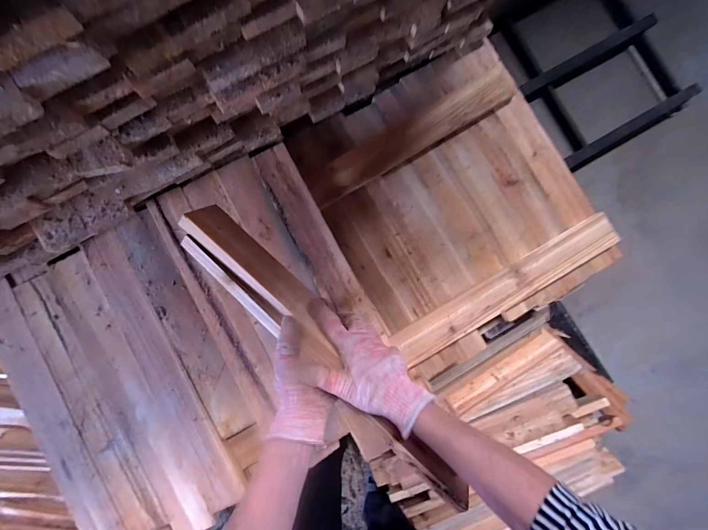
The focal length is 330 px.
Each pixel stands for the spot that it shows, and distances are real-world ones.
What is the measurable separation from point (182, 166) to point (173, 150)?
0.04 meters

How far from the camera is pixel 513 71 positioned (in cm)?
203.8

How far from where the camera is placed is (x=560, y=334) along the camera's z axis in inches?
42.67

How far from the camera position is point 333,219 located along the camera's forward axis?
571 millimetres

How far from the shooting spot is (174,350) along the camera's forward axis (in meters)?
0.52

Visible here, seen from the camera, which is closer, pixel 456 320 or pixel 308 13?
pixel 308 13

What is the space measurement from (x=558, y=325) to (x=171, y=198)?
3.865 feet

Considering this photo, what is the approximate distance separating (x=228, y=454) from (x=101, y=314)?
0.990 ft

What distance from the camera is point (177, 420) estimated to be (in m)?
0.52

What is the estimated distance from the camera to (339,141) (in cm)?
59.6

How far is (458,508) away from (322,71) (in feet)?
2.00

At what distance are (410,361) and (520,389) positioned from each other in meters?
0.44

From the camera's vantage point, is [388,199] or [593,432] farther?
[593,432]

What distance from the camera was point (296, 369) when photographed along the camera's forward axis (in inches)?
15.16

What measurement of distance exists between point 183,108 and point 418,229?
40.1 centimetres

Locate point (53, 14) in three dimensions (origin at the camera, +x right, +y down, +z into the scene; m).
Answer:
(-0.193, -0.161, 0.209)

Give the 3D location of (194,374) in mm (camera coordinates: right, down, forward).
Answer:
(-254, 175, 519)

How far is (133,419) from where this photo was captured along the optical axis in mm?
516

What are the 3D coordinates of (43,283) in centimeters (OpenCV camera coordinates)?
(-49.5, 2.9, 51.8)

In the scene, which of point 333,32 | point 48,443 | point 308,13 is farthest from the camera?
point 48,443

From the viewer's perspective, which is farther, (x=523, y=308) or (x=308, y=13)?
(x=523, y=308)

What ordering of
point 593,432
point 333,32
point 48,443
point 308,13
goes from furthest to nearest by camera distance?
point 593,432, point 48,443, point 333,32, point 308,13

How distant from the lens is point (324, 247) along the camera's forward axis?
0.54 metres
